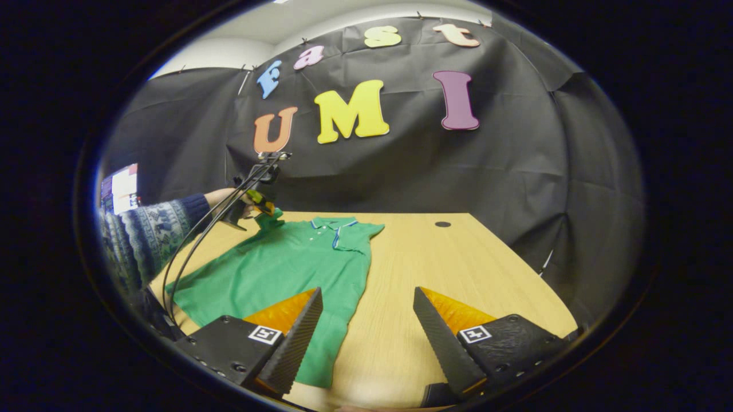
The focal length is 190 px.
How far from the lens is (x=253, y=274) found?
307 millimetres

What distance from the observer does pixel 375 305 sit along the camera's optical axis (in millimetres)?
241

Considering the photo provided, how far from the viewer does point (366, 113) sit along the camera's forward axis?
0.666 metres

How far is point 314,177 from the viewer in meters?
0.820

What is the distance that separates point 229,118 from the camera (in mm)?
840

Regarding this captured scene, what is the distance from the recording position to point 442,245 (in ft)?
1.381

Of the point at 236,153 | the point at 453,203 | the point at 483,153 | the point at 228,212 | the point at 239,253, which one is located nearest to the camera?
the point at 228,212

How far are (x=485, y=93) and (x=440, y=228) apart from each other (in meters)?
0.633

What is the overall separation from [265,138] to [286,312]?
1063 mm

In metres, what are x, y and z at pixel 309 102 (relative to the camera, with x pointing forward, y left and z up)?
(0.745, 0.302, 0.634)

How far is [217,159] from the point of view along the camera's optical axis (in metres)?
0.838

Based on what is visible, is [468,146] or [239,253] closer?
[239,253]

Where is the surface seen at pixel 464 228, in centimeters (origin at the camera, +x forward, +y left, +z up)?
(51.7, -30.0, -6.3)

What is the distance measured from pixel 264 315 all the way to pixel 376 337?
157mm

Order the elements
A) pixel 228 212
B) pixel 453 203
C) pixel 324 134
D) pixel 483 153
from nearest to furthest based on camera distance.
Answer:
pixel 228 212 < pixel 483 153 < pixel 453 203 < pixel 324 134

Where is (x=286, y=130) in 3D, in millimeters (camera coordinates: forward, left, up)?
(809, 435, 482)

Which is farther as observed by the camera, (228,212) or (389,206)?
(389,206)

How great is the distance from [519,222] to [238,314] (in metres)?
0.838

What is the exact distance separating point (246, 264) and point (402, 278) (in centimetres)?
34.8

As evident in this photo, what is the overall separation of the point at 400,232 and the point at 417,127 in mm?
450

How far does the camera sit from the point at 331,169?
2.582 feet

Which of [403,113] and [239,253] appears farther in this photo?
[403,113]

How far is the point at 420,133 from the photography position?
0.621 meters
